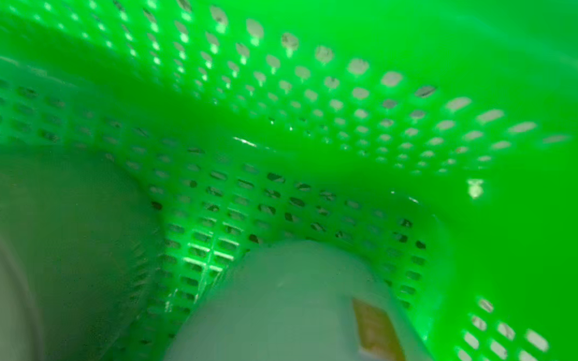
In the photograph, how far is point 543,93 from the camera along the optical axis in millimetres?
66

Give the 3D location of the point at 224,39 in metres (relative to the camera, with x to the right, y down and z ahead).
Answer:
(-0.015, -0.030, 0.086)

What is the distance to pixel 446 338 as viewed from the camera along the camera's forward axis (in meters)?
0.151

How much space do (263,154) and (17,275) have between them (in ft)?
0.315

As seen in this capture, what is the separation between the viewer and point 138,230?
0.135 metres

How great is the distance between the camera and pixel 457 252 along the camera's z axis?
151 millimetres

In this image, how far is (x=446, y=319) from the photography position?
0.153 metres

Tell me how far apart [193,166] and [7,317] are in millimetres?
92

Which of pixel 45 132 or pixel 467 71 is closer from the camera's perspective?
pixel 467 71

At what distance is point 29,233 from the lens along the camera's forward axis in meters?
0.083

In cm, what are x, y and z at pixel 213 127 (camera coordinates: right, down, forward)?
(-3.1, -2.0, 15.1)

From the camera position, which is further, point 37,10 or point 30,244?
point 37,10

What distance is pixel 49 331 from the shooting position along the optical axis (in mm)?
79

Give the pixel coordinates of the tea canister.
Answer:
[289,341]

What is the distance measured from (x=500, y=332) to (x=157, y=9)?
0.146 metres

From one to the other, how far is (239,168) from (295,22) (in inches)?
3.52

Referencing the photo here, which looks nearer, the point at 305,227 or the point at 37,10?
the point at 37,10

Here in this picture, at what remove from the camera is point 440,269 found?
156mm
